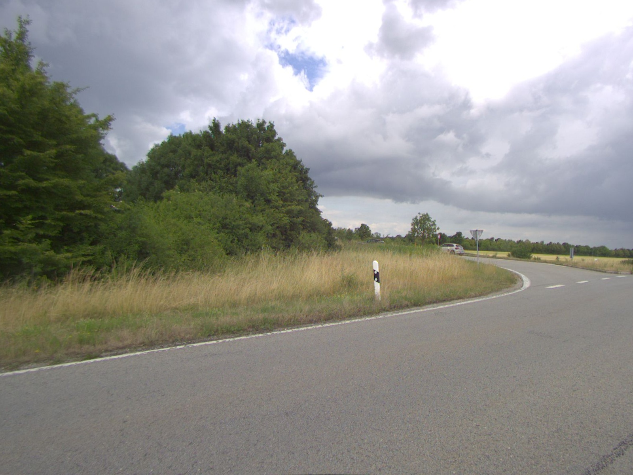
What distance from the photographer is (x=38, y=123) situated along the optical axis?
1051cm

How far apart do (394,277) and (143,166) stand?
25.6 meters

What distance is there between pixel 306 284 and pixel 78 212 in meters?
7.41

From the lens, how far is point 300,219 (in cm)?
2685

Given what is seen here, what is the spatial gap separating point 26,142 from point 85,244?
2.99 m

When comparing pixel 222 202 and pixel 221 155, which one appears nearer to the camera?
pixel 222 202

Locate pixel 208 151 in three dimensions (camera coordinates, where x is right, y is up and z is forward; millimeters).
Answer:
(-7607, 5875, 27856)

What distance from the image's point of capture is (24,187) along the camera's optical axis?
1145 centimetres

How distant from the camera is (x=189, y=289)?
9.87 m

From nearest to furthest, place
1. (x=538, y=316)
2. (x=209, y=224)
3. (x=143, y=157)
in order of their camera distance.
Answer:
(x=538, y=316), (x=209, y=224), (x=143, y=157)

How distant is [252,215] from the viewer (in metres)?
21.3

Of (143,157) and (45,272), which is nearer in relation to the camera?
(45,272)

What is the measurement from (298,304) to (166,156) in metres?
27.4

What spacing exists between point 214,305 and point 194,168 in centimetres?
2301

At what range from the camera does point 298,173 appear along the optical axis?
29.7 metres

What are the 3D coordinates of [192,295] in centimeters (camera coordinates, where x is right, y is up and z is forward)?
(-312, -140, 990)

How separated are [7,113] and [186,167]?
19.2 meters

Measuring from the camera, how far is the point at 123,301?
733 cm

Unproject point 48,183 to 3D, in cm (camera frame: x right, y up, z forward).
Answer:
(-707, 136, 1053)

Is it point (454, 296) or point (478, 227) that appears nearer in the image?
point (454, 296)

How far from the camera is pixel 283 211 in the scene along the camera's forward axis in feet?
79.6

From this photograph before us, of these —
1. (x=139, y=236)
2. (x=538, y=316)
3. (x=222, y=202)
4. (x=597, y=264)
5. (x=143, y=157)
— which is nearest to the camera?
(x=538, y=316)

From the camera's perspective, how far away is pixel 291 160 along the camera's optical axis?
29653mm
